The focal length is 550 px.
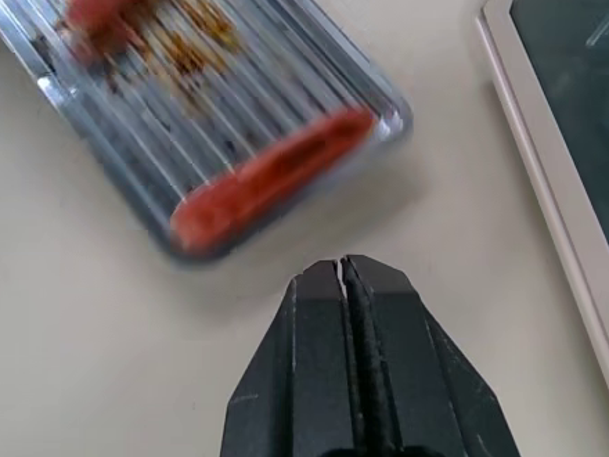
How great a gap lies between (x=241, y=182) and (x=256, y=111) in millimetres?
54

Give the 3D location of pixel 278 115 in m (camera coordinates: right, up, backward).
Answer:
(-0.012, 0.051, -0.249)

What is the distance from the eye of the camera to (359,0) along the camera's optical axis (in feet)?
1.136

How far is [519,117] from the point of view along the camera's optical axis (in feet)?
0.828

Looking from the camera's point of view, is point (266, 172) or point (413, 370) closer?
point (413, 370)

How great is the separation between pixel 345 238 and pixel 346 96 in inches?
2.61

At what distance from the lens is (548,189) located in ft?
0.766

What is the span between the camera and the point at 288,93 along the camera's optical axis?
0.255 meters

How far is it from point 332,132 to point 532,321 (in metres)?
0.125

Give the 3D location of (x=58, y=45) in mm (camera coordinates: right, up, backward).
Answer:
(-113, 85, -254)

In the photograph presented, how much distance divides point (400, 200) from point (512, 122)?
64 mm

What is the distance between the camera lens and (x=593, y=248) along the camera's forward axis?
21.3 cm

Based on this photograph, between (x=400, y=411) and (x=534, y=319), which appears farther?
(x=534, y=319)

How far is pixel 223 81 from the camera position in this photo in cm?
25.7

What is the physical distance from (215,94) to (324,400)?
0.211 meters

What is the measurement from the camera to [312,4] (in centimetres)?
27.2

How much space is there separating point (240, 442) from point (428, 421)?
0.069 ft

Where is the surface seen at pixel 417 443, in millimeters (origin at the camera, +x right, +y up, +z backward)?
(12, -23, -59)

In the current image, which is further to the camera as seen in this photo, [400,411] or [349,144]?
[349,144]

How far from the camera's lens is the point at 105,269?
0.781 feet

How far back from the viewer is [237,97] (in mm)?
253
